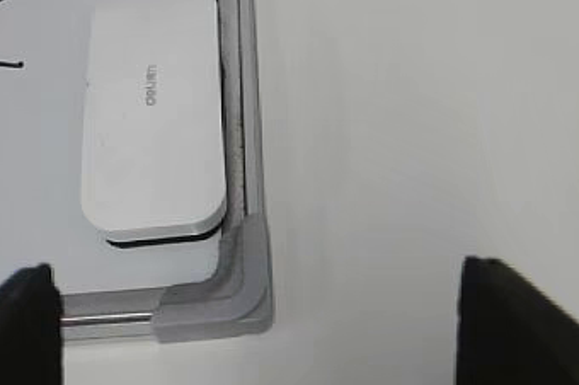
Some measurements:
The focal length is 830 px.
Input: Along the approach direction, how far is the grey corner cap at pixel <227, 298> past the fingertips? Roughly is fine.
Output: 18 centimeters
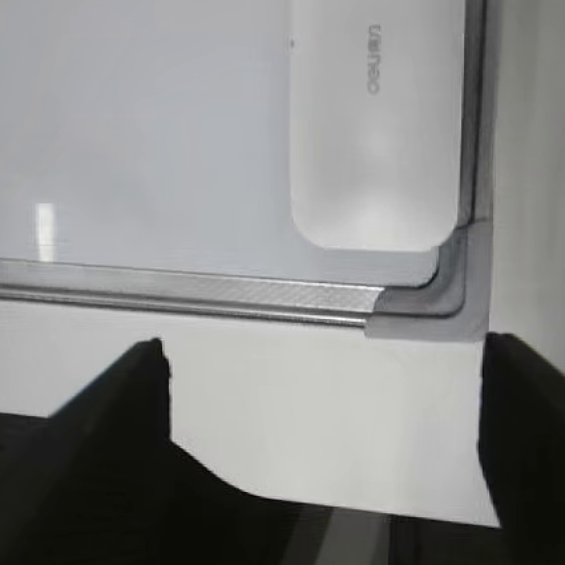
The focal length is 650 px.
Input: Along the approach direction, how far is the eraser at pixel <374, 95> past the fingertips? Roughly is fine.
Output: 13 centimeters
